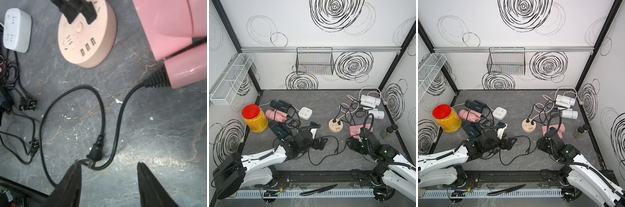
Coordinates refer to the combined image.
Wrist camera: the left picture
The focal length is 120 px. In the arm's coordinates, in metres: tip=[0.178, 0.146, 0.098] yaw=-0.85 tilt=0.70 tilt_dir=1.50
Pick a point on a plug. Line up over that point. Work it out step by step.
Plug: pixel (95, 152)
Where the gripper would land: (140, 140)
Gap right in the picture ≈ -0.071 m
Gap up in the picture ≈ -0.026 m
Picture right, in the arm's axes = (cos(yaw), sin(yaw)) = (cos(-0.85), sin(-0.85)) = (0.660, -0.751)
Picture up, in the arm's axes = (-sin(yaw), cos(yaw)) = (0.751, 0.660)
Move = gap right * picture right + gap up * picture up = -0.071 * (0.660, -0.751) + (-0.026) * (0.751, 0.660) = (-0.066, 0.036) m
Goal = tip + move = (0.178, 0.146) + (-0.066, 0.036) = (0.112, 0.182) m
Distance to move = sqrt((-0.066)^2 + 0.036^2) = 0.075 m
Lined up before moving (within 0.02 m)? 0.075 >= 0.02, so no
